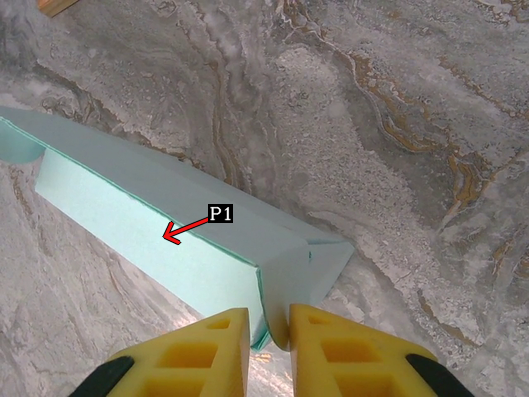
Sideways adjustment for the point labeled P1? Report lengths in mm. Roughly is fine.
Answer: left 42mm
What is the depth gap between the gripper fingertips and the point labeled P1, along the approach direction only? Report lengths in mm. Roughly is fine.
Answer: 44mm
